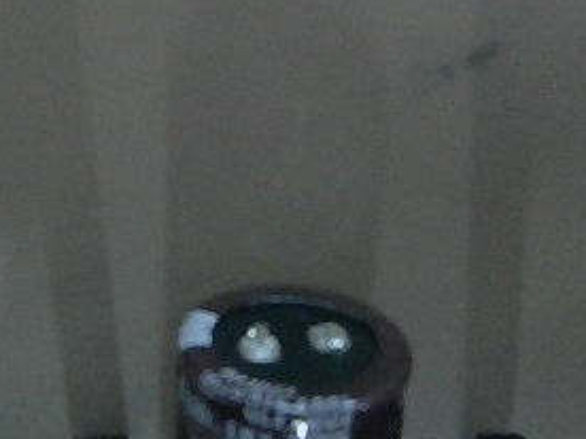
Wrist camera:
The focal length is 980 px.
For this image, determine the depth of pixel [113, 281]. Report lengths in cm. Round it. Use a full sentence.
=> The picture puts pixel [113, 281] at a depth of 14 centimeters.
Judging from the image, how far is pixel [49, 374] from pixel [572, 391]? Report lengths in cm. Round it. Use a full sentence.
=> From pixel [49, 374] to pixel [572, 391] it is 8 centimeters.
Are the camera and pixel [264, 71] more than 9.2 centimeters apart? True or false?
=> true
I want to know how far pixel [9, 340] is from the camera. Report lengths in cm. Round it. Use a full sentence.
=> Looking through the camera, pixel [9, 340] is about 14 centimeters away.
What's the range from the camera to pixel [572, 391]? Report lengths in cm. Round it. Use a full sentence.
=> Pixel [572, 391] has a depth from the camera of 16 centimeters.
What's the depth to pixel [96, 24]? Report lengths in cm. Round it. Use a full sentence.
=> In camera coordinates, pixel [96, 24] has a depth of 13 centimeters.
